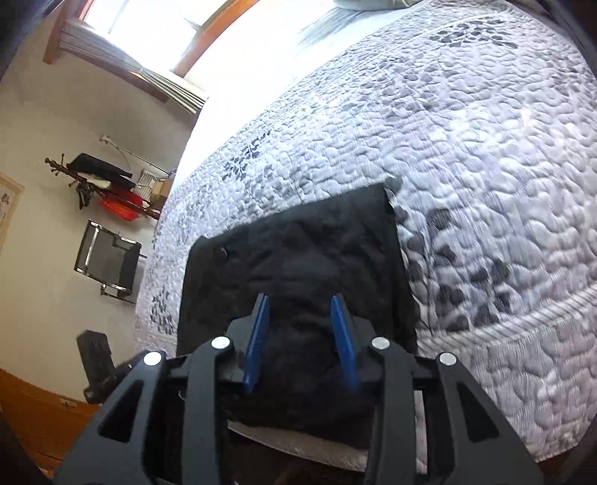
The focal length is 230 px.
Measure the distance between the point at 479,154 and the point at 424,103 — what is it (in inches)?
4.50

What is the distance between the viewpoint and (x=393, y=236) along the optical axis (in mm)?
194

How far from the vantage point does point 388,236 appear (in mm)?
195

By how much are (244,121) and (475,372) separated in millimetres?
830

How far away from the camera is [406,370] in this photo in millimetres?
61

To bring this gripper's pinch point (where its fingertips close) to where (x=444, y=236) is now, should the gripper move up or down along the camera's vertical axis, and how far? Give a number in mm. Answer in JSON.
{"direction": "up", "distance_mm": 43}

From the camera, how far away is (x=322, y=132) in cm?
34.6

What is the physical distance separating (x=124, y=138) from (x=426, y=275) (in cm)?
303.0

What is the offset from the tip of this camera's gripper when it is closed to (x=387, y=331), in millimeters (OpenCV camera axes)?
(69, 33, 36)

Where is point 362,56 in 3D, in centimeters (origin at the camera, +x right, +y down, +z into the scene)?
(13.6, -41.0, 36.2)

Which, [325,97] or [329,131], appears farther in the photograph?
[325,97]

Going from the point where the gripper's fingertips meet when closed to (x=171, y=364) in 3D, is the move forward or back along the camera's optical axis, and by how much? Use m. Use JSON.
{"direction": "back", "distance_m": 0.062}

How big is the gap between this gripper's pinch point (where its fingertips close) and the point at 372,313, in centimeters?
7.8

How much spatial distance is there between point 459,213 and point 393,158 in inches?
4.07

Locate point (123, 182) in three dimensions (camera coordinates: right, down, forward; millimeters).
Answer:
(-1682, -586, 1651)

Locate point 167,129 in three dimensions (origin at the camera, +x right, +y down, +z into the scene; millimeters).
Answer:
(-1465, -1275, 1996)

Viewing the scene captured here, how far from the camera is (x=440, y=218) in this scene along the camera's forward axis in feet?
0.569

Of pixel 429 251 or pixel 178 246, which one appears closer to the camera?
pixel 429 251

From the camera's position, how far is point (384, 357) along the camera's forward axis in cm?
6.8

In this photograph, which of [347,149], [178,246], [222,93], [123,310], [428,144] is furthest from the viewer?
[123,310]

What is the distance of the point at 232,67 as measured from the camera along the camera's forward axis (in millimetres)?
1476

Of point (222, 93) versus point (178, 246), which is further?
point (222, 93)

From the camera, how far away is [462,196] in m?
0.164

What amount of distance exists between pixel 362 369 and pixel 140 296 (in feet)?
3.180

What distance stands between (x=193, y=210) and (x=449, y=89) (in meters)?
0.673

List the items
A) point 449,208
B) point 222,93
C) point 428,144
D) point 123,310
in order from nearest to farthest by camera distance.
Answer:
point 449,208 < point 428,144 < point 222,93 < point 123,310

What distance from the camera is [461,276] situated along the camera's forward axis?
0.149m
